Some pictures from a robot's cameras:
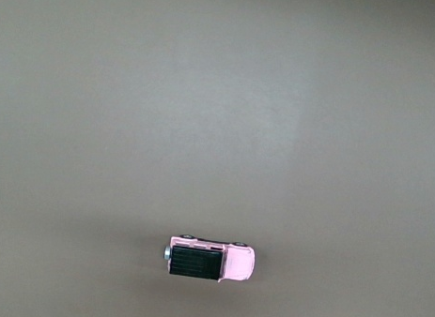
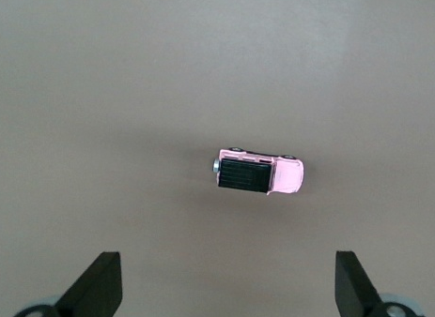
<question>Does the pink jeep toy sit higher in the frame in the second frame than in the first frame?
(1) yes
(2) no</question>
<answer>(1)</answer>
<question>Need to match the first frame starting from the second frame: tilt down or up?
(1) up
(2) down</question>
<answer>(1)</answer>
